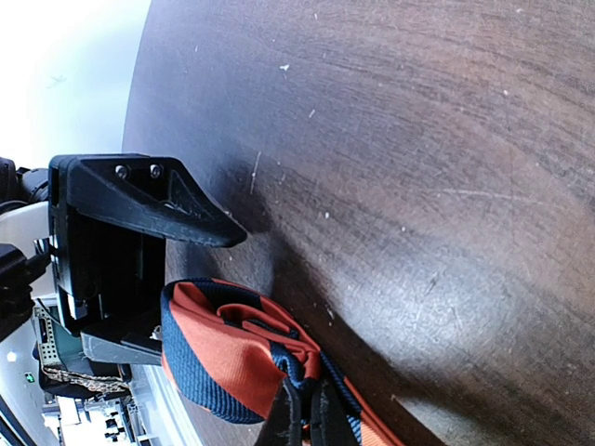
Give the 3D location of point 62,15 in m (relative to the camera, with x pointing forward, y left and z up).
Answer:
(0.351, 0.413, 0.355)

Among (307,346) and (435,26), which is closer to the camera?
(435,26)

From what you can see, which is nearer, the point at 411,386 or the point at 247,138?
the point at 411,386

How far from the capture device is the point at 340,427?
0.062 metres

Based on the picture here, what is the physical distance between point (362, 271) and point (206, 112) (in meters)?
0.135

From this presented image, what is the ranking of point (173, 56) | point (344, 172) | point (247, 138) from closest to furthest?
point (344, 172)
point (247, 138)
point (173, 56)

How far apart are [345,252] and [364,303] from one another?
1.6 centimetres

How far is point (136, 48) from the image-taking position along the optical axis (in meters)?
0.451

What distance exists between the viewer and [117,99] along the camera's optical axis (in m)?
0.484

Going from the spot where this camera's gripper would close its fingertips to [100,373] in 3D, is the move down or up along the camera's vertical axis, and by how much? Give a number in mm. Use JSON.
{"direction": "down", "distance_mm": 375}

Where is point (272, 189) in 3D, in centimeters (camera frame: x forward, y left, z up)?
(11.7, 1.1, 1.2)

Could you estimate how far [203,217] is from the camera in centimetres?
12.6

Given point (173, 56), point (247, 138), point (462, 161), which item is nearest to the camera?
point (462, 161)

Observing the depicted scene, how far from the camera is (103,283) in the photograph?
0.141 meters

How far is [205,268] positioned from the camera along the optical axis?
17.4 cm

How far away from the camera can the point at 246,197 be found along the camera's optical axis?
133 mm

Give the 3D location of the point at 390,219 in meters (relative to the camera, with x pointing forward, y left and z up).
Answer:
(0.077, -0.022, 0.000)

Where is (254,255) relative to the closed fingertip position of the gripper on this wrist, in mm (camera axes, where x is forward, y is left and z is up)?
(38, 22, 40)

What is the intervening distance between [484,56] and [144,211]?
0.387 feet

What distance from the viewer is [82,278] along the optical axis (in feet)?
0.417

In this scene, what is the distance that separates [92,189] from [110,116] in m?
0.506

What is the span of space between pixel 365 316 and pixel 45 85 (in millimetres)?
639

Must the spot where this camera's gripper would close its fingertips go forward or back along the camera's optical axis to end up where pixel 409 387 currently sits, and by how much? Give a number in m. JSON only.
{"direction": "back", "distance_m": 0.020}

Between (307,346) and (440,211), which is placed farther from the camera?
(307,346)

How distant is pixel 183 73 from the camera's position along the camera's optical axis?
8.29 inches

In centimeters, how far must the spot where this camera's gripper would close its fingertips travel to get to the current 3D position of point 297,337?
1.8
